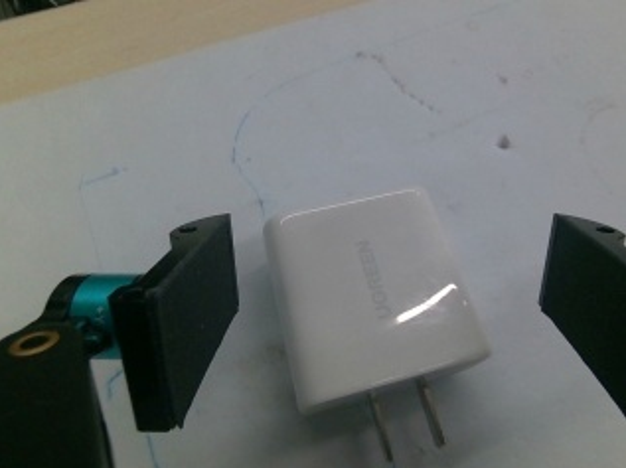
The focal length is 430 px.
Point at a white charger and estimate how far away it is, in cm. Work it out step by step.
Pixel: (374, 297)
Edge pixels: (286, 342), (470, 304)
Apparent span = √((470 - 286)² + (342 - 304)²) = 188 px
Real span ≈ 4.6 cm
Depth = focal length · real span / apparent span = 430 · 4.6 / 188 = 10.5 cm
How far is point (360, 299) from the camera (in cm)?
10.5
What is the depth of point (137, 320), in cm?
6.6
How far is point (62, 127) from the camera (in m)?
0.16
